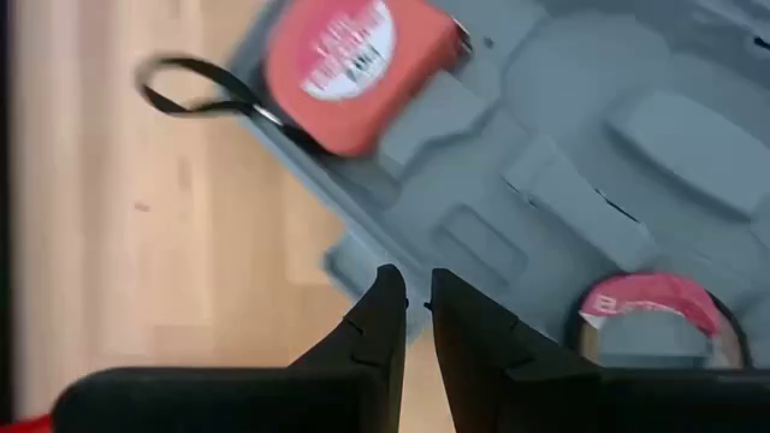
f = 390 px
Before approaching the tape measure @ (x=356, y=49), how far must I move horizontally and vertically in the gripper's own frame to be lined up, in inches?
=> Go 0.8 in to the left and 2.6 in up.
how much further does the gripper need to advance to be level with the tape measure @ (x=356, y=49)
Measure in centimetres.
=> Looks like 4.8 cm.
